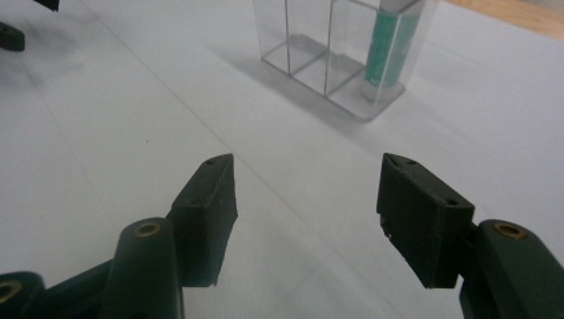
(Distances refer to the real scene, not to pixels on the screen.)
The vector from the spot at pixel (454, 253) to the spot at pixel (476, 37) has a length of 301mm.
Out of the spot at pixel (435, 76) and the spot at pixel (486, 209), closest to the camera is the spot at pixel (486, 209).
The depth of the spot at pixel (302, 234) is 176mm.
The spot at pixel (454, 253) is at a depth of 72mm.
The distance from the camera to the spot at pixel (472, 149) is 207mm.
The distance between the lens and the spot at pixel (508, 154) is 204mm.
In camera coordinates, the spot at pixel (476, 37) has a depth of 287mm.
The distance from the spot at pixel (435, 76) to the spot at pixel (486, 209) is 130mm.
